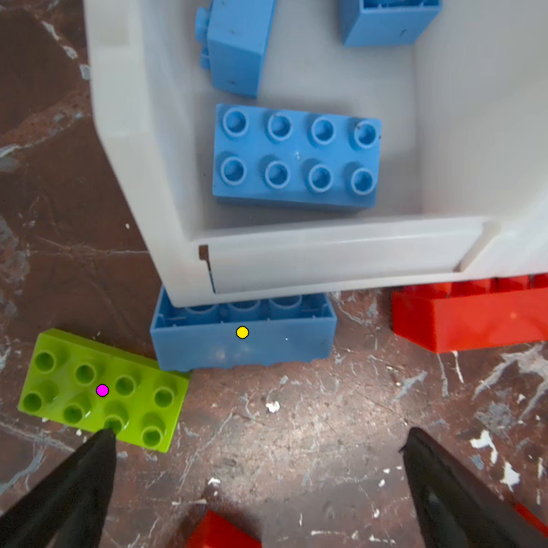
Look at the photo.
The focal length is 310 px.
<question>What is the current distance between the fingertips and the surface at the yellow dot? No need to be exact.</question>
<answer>About 3 centimeters.</answer>
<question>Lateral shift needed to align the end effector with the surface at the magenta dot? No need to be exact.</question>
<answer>Left: 6 centimeters.</answer>
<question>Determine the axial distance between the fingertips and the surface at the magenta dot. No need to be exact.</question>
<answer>About 3 centimeters.</answer>
